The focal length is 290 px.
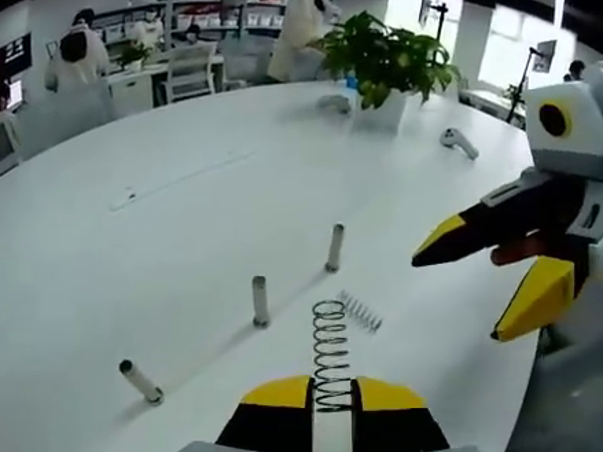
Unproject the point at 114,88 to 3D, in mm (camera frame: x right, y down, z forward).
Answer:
(-1758, -1274, 2053)

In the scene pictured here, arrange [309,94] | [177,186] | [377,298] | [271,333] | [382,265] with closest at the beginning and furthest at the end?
[271,333]
[377,298]
[382,265]
[177,186]
[309,94]

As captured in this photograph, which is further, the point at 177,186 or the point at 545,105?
the point at 177,186

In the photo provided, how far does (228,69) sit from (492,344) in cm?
242.6

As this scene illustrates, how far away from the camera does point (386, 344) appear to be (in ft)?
0.806

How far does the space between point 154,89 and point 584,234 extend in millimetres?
3205

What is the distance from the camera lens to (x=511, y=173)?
64.6 cm

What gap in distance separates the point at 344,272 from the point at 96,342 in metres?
0.282

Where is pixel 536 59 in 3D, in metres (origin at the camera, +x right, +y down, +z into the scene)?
(2.071, -1.615, 1.676)

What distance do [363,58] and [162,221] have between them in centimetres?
61.0

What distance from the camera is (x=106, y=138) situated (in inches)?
26.78

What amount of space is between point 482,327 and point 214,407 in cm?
27.9

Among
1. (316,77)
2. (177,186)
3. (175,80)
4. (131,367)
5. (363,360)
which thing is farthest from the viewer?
(175,80)

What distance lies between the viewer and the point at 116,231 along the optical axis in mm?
356

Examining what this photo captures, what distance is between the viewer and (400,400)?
0.254ft

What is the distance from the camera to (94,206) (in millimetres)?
404

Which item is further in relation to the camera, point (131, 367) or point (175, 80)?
point (175, 80)

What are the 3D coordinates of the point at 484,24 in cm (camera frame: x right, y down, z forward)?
(311.0, -378.7, 351.8)

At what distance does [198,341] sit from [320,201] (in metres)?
0.273

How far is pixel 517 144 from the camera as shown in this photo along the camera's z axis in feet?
3.151

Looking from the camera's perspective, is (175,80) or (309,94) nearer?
(309,94)

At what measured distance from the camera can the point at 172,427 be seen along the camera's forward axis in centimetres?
17.1

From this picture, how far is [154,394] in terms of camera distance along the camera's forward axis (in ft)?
0.586
